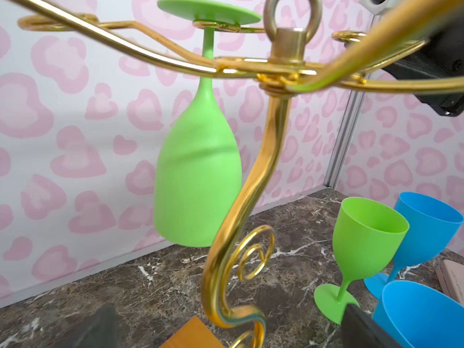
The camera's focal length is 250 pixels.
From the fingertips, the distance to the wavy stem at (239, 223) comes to 3.4cm.
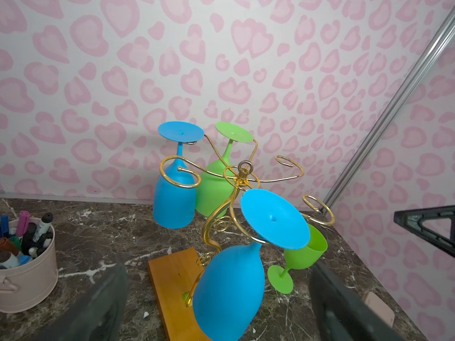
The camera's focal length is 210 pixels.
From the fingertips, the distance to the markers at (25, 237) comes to 42.5cm.
